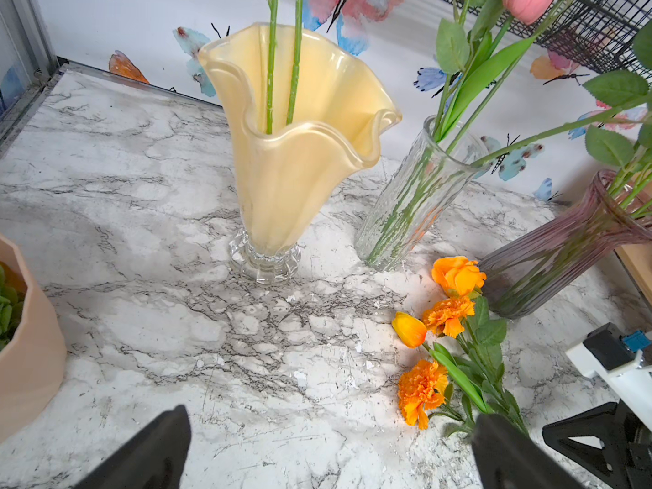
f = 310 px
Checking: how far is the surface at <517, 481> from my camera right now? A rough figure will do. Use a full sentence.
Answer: From where the picture was taken, the surface at <517, 481> is about 0.07 m away.
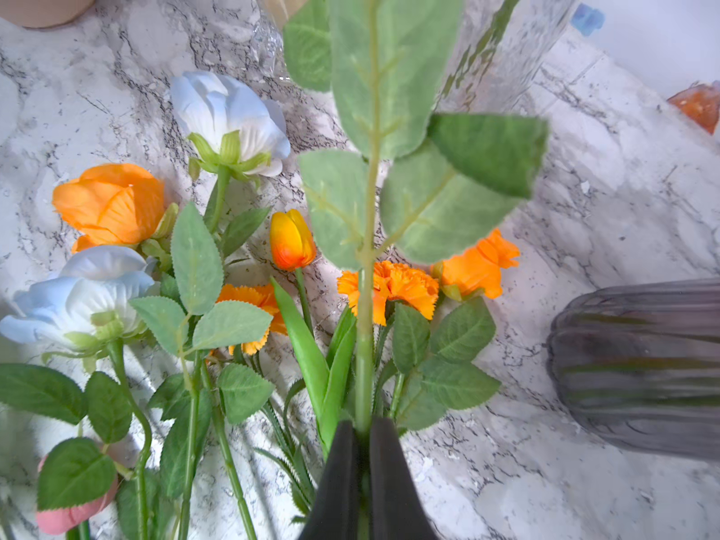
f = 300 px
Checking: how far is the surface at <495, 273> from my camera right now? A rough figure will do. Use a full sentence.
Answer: From where the picture was taken, the surface at <495, 273> is about 0.20 m away.
